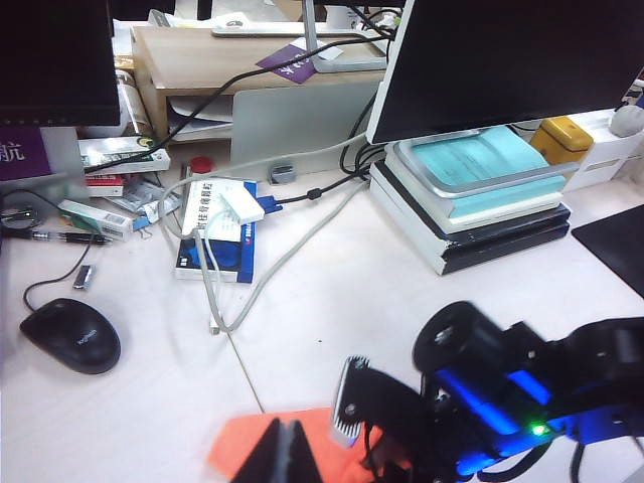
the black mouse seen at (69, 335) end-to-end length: 10.6 cm
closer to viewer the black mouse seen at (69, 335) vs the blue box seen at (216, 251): The black mouse
